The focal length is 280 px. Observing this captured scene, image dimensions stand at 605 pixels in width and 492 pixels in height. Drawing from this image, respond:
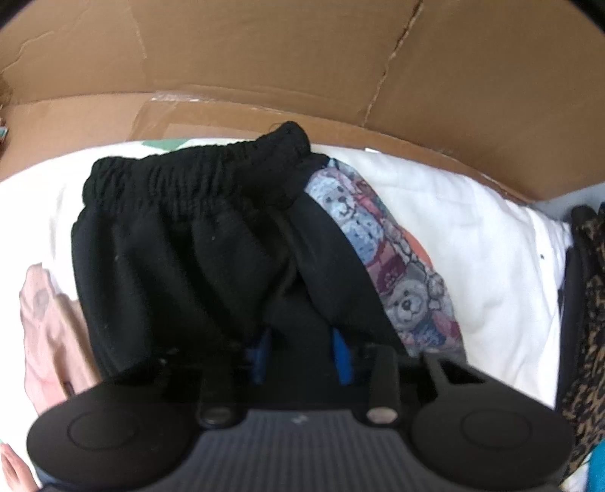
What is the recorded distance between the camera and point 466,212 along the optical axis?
194 millimetres

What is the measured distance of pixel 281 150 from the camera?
0.155 metres

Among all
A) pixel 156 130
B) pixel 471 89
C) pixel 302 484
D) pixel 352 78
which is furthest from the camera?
pixel 156 130

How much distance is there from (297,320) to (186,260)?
6.2 centimetres

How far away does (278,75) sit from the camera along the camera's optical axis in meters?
0.190

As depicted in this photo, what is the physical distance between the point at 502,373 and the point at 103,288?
11.12 inches

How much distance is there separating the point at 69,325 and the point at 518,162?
36.7 cm

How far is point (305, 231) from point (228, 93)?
0.575ft

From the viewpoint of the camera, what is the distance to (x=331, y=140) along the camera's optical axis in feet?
0.746

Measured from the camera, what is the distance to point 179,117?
0.726 feet

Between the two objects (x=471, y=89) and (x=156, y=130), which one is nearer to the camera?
(x=471, y=89)

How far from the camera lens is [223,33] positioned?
15.5cm

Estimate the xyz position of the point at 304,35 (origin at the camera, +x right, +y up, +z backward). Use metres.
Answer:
(0.001, 0.153, -0.145)

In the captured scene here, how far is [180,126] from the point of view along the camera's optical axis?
0.219 meters

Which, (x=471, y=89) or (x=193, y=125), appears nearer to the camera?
(x=471, y=89)

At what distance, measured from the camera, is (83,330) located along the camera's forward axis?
144mm

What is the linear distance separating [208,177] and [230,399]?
0.355ft

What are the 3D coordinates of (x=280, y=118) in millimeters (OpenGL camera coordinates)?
(-20, 129, -229)

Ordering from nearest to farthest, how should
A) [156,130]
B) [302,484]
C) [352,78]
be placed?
[302,484] → [352,78] → [156,130]

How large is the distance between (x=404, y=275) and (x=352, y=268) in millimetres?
42

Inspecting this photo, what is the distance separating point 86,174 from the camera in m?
0.162

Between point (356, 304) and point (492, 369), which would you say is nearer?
point (356, 304)

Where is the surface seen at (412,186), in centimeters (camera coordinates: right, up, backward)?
(8.3, 5.9, -19.9)
